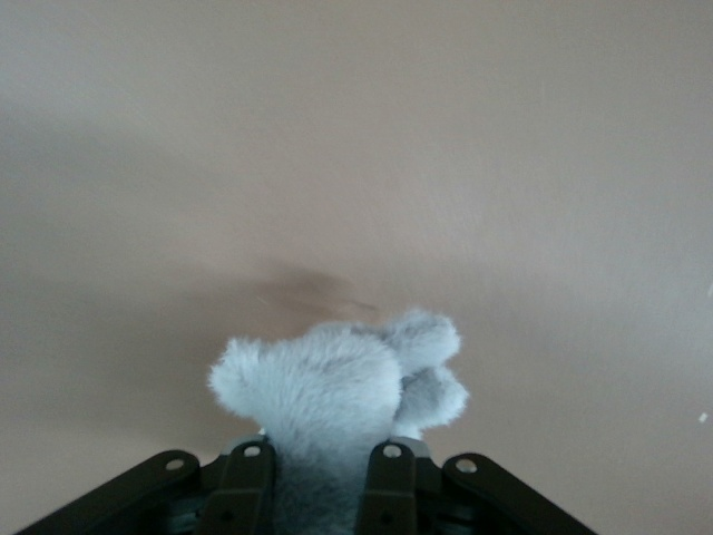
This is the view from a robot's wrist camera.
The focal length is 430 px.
need distance the spot at pixel [206, 269] to the spot at pixel [621, 270]
Answer in m. Answer: 0.222 m.
What's the distance to the spot at pixel [621, 270] from the camera position in m? Answer: 0.242 m.
Camera distance of the spot at pixel [195, 163] in m? Answer: 0.188 m.
dist the spot at pixel [589, 358] to the spot at pixel [195, 163] in m? Answer: 0.234 m.
